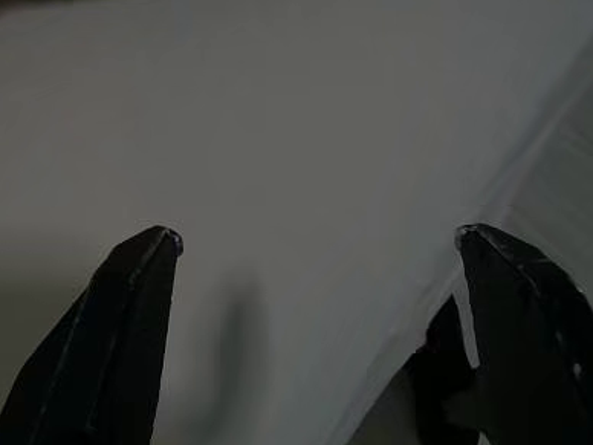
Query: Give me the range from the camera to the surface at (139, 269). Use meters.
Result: 0.090 meters
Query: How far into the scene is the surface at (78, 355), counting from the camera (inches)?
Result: 3.0 inches
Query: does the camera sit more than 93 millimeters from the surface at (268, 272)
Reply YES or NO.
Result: YES
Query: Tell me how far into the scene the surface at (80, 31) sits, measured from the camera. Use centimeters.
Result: 22.1 centimeters
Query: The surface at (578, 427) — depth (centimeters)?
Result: 7.4 centimeters
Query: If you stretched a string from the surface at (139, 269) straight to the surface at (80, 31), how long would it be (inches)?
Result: 6.4 inches
